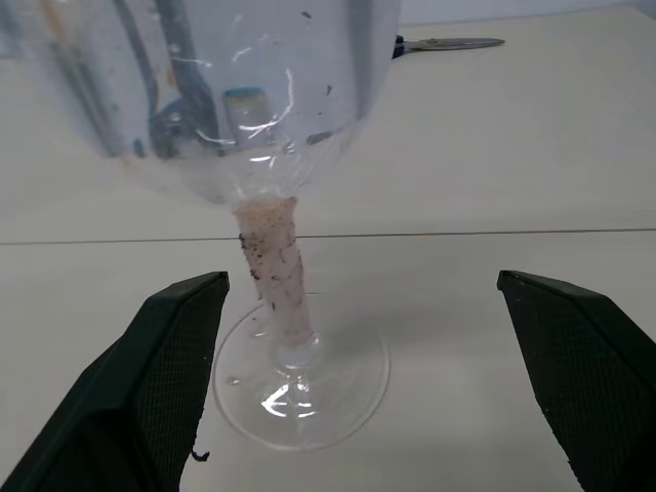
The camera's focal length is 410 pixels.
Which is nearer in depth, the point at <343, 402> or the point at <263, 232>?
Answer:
point at <263, 232>
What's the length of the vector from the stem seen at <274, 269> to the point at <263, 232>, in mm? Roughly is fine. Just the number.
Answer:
13
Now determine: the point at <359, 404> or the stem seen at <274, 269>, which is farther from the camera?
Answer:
point at <359, 404>
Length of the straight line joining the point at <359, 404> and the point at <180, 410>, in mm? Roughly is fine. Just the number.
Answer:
98
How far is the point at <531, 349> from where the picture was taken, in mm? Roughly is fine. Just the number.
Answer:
88
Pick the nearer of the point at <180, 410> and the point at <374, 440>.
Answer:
point at <180, 410>
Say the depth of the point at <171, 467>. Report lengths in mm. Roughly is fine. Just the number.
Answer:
66
